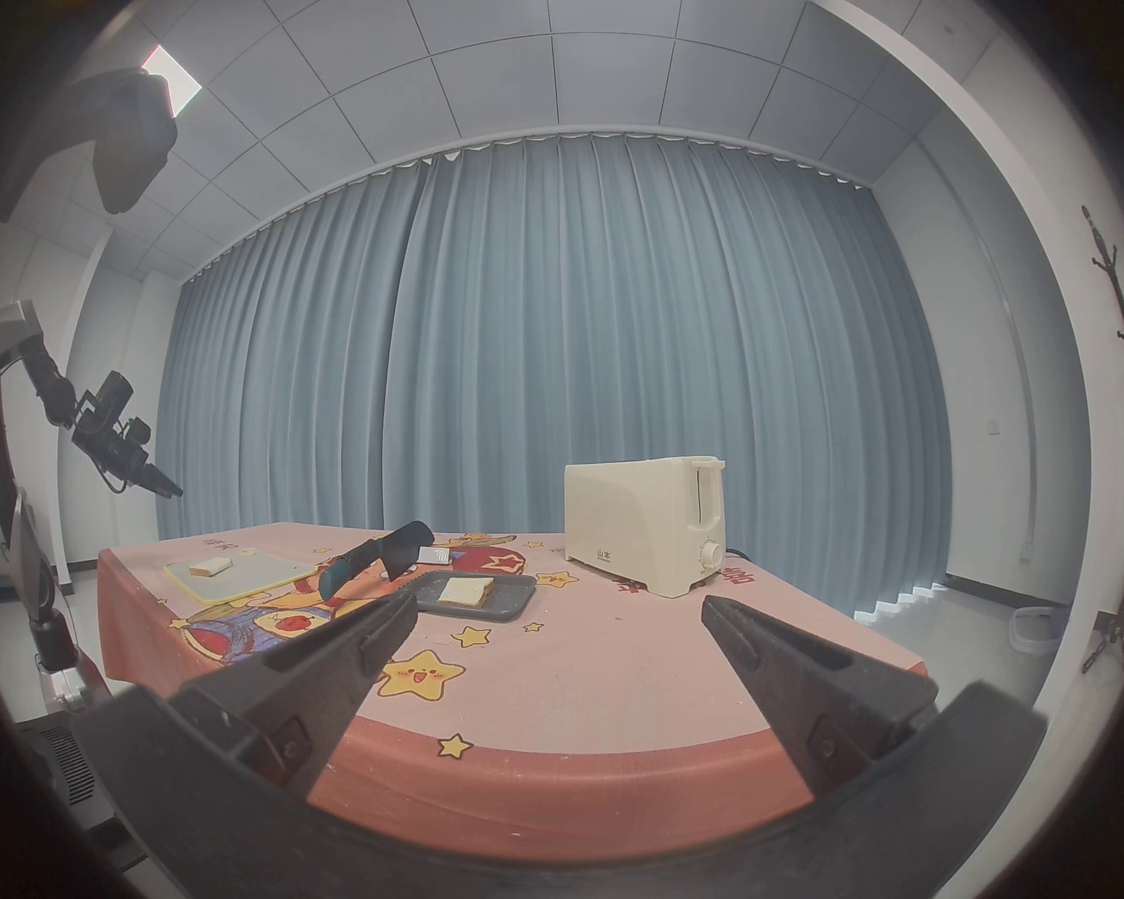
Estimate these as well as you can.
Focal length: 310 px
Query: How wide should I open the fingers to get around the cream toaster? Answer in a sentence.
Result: I'd estimate 15.1 cm.
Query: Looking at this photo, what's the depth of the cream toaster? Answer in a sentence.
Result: The camera is 34.3 cm from the cream toaster.
